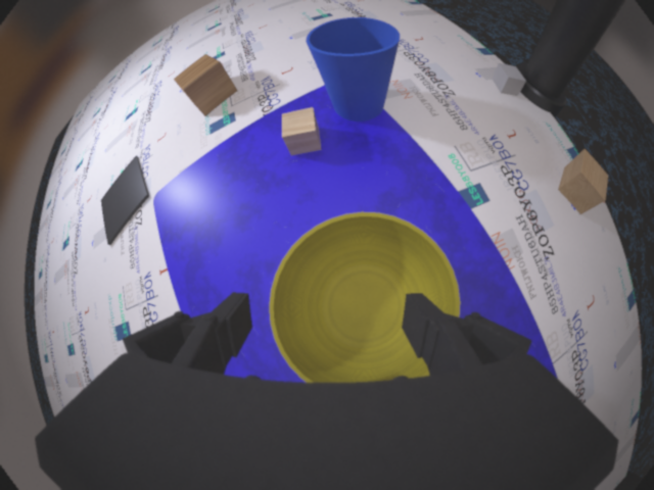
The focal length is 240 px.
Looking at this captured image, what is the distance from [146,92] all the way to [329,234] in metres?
0.516

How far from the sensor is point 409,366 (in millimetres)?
144

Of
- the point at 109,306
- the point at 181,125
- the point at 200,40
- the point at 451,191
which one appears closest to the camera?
the point at 451,191

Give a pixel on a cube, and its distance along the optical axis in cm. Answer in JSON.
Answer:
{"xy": [584, 183], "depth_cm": 14.0}

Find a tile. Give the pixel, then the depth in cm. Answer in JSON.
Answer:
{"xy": [124, 199], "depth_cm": 25.6}

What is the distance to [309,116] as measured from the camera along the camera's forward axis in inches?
7.91

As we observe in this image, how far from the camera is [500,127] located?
8.02 inches

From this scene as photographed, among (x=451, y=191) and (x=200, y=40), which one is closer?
(x=451, y=191)

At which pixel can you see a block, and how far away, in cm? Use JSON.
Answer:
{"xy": [300, 132], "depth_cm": 19.8}

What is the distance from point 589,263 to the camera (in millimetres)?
152

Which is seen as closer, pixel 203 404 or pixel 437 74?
pixel 203 404

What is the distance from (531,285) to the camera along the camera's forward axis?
0.164m

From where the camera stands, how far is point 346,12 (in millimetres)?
301

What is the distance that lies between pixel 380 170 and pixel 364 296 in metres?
0.111

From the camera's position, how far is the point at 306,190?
8.52 inches

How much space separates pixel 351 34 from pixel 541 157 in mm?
242

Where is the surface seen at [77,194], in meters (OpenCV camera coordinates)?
(-0.519, -0.105, 0.310)

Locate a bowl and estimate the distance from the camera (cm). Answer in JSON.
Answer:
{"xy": [357, 298], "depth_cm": 18.3}

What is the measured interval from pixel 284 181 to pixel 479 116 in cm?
22.7

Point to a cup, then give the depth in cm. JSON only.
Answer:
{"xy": [359, 72], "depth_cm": 15.7}

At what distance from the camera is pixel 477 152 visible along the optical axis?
0.201 metres

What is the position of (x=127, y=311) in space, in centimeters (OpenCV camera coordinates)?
(-24.2, 8.1, 22.0)
